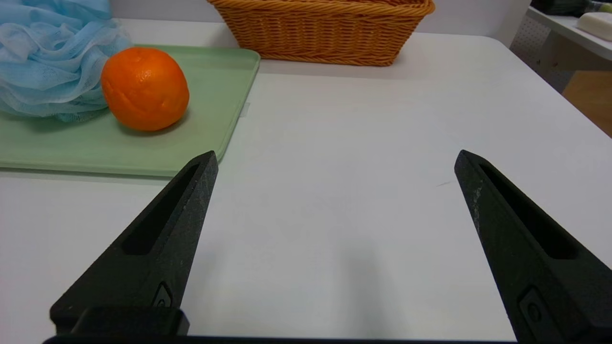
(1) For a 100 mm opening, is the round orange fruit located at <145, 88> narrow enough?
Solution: Yes
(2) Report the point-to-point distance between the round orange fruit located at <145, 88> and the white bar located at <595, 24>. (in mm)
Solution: 779 mm
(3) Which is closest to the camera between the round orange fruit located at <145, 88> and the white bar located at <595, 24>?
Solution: The round orange fruit
